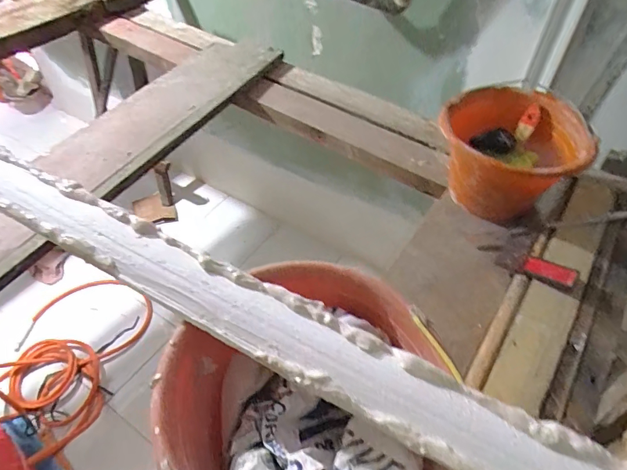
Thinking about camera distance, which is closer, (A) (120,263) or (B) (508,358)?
(A) (120,263)

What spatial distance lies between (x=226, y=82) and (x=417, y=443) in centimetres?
98.8

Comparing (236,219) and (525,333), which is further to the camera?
(236,219)

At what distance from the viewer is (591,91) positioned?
87.7 centimetres

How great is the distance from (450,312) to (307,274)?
30.1 cm

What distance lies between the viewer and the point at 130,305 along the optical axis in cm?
195.6

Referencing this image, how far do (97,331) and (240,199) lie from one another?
989 millimetres

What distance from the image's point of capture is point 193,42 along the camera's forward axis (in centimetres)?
134.3

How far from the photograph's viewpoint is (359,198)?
1.828 metres

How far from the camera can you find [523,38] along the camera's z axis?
1136 mm

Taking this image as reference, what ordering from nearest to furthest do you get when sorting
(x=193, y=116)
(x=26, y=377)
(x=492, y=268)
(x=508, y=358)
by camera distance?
(x=508, y=358) < (x=492, y=268) < (x=193, y=116) < (x=26, y=377)

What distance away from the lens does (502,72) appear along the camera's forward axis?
1.235m

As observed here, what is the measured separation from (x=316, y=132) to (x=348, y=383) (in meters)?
0.784

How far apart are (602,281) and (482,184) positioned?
0.792 ft

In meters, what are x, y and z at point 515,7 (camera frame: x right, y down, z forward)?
(0.523, -0.589, 1.067)

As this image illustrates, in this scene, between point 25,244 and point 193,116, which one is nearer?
point 25,244

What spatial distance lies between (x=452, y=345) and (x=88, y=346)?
5.749 feet

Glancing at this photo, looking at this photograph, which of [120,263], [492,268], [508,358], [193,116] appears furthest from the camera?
[193,116]

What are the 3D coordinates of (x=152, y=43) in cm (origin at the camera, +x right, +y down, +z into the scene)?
(-51.2, -61.0, 131.2)

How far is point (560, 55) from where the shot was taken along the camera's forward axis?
3.365 ft

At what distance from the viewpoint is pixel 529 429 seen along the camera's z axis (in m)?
0.337

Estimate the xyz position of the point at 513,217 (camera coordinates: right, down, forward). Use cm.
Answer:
(36.8, -3.2, 75.9)

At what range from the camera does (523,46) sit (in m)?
1.156
